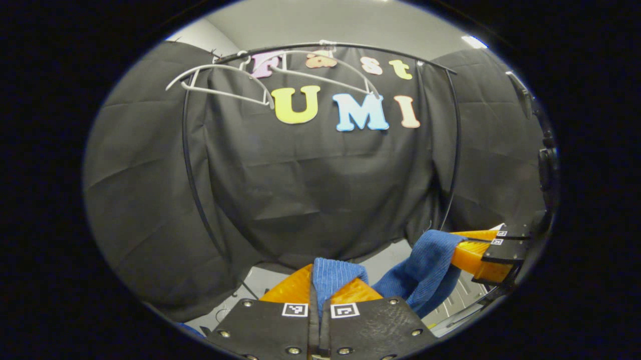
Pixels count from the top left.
the spot at [377, 207] vs the spot at [344, 115] farther	the spot at [377, 207]
the spot at [283, 173] camera distance	95.5 cm
sensor-to-spot at [362, 192] distance	101.7 cm
the spot at [263, 242] depth	106.2 cm
distance between the spot at [344, 115] and the spot at [278, 171]	58.4 cm
the spot at [278, 171] depth estimate	95.0 cm
the spot at [271, 212] distance from viewpoint	100.6 cm
